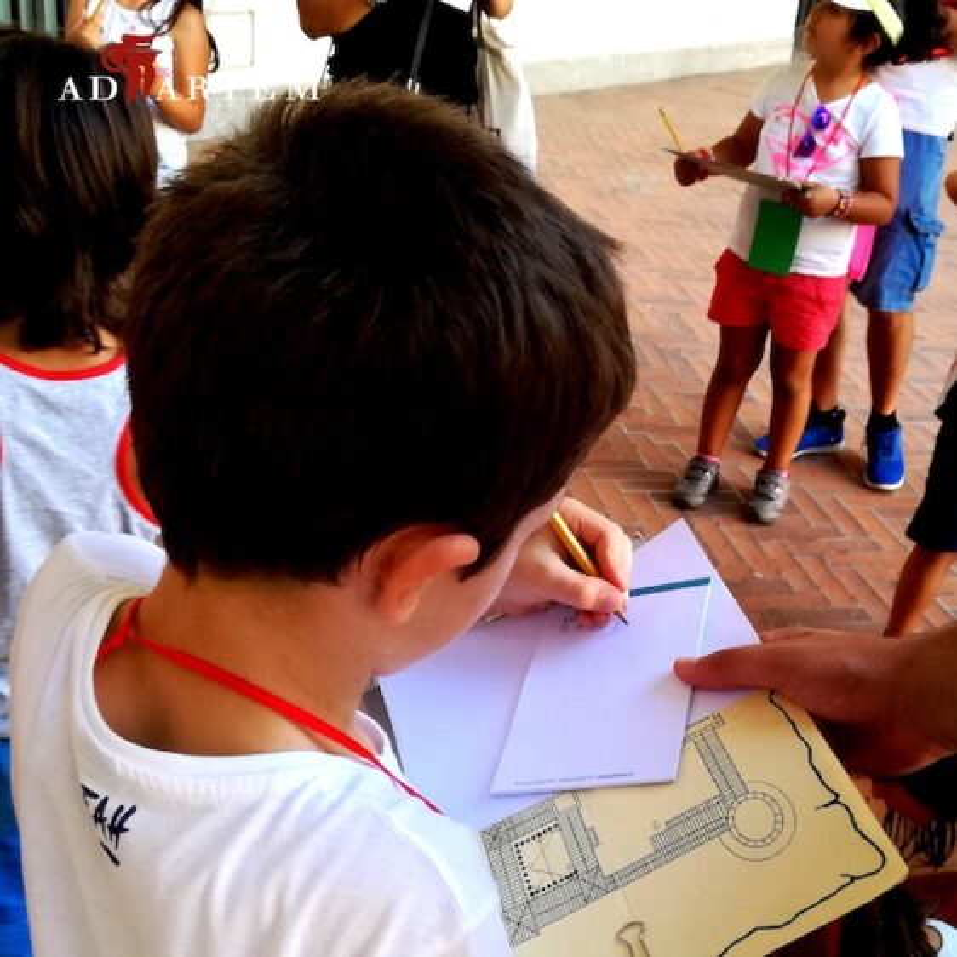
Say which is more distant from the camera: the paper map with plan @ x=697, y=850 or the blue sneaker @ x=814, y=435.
The blue sneaker.

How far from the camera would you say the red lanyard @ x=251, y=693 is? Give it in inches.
About 32.8 inches.

